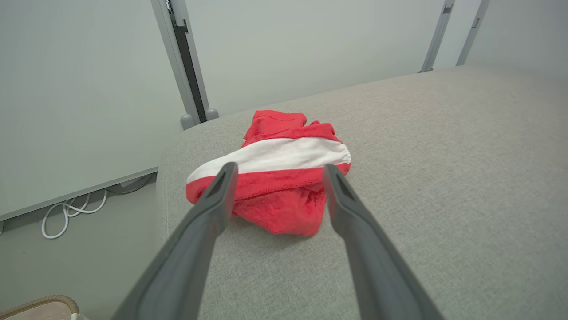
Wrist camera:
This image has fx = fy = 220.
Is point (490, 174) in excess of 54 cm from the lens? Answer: no
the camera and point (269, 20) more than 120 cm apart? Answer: no
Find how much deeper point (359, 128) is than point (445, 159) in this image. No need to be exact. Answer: 6 cm
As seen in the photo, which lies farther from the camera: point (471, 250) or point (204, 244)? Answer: point (471, 250)
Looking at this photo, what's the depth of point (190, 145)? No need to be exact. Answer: 37 cm
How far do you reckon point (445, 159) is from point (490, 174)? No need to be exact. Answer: 5 cm
